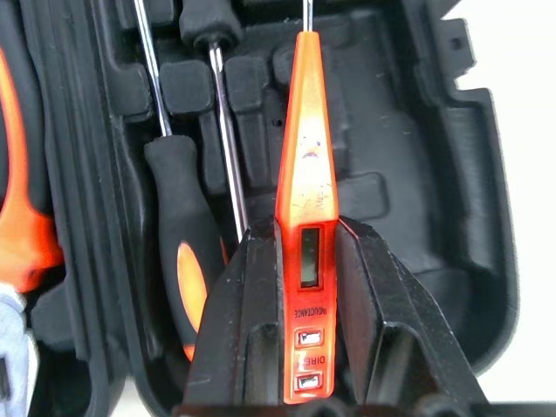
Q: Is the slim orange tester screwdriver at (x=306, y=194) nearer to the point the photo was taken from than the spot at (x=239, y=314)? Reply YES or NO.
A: NO
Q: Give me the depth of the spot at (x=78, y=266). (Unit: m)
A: About 0.113 m
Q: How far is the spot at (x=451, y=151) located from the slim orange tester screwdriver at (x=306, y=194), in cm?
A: About 7.7 cm
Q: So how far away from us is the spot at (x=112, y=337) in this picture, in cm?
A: About 11.3 cm
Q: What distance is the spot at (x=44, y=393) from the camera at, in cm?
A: About 11.7 cm
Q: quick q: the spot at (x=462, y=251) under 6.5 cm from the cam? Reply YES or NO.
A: NO
